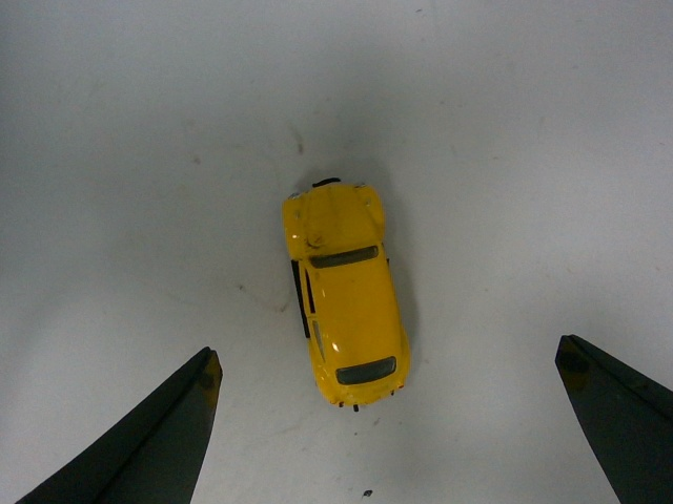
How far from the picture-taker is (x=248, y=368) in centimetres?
19.7

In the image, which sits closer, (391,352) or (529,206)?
(391,352)

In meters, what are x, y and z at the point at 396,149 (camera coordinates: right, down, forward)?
(0.032, -0.057, 0.224)

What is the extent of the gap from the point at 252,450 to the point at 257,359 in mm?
43

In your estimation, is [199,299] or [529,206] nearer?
[199,299]

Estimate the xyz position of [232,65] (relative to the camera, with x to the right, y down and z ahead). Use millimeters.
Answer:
(-53, -97, 212)

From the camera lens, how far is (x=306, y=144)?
0.215 meters

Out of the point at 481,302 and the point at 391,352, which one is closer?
the point at 391,352

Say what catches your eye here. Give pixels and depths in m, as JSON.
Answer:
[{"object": "toy", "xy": [345, 306], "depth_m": 0.167}, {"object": "table", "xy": [126, 158], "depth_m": 0.200}]

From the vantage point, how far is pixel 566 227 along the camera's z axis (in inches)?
9.20

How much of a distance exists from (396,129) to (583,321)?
148 millimetres

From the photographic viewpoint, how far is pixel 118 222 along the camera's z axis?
19.7 cm

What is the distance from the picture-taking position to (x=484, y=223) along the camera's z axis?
0.743ft

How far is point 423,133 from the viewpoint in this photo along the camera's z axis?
0.227 m

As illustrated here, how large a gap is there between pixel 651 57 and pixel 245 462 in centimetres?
32.0

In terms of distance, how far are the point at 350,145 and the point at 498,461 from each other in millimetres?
182

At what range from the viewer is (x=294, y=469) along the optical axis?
0.199m

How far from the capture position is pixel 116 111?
0.661ft
